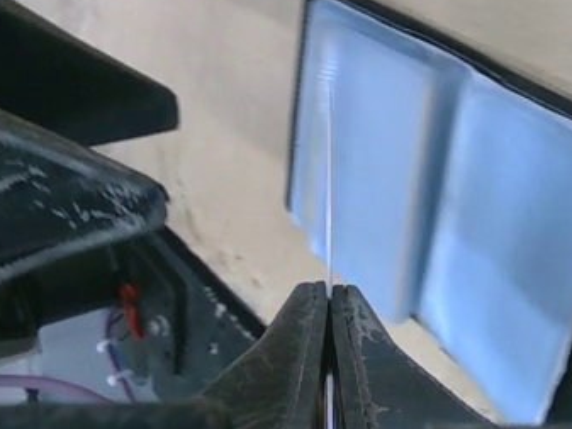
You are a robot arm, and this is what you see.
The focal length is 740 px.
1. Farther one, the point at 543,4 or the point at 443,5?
The point at 443,5
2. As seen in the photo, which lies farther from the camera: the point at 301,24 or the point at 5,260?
The point at 301,24
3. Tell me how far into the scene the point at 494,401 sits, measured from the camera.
About 23.1 centimetres
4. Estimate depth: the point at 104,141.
About 26.0 centimetres
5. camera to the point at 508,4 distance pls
About 20.2 centimetres
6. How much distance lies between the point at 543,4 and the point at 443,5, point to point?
About 3.8 centimetres
